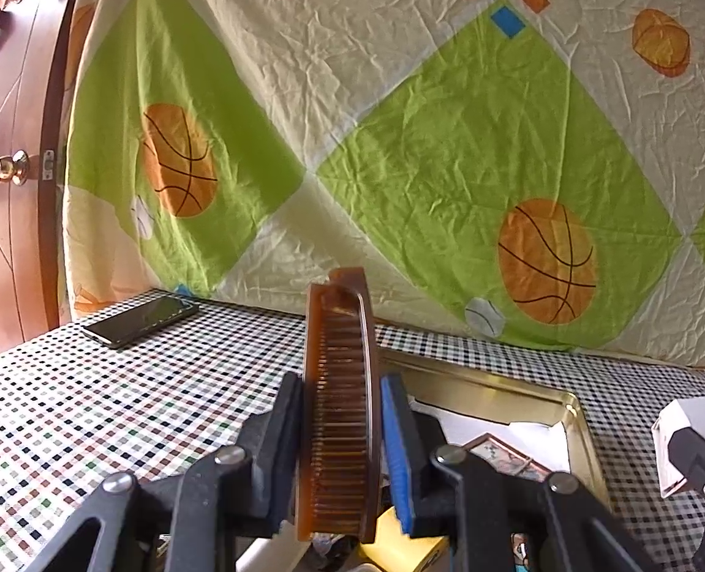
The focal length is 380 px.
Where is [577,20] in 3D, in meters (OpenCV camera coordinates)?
(0.308, -0.359, 0.341)

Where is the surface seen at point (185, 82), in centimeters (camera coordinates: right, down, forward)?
(-22.9, -28.5, 42.9)

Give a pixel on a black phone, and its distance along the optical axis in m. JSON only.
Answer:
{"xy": [140, 322], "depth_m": 0.411}

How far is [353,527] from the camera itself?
95 mm

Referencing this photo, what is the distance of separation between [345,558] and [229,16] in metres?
0.584

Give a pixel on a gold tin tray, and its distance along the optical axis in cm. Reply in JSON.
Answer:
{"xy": [578, 410], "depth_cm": 24.9}

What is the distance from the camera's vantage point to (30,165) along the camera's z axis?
45.1 cm

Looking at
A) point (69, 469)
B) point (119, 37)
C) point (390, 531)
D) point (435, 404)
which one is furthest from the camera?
point (119, 37)

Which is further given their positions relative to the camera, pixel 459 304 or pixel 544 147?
pixel 459 304

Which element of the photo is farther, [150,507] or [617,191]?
[617,191]

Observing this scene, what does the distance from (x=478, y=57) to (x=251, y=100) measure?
29.7 centimetres

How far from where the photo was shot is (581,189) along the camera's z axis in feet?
1.313

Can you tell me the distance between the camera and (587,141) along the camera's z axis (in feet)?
1.260

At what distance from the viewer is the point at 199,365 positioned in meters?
0.353

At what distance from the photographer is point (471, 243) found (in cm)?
44.1

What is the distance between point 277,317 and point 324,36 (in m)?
0.381

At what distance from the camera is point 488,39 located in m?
0.371

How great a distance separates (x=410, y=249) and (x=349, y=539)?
0.365 meters

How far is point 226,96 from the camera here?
44.1 cm

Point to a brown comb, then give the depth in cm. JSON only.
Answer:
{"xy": [339, 398], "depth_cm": 11.4}
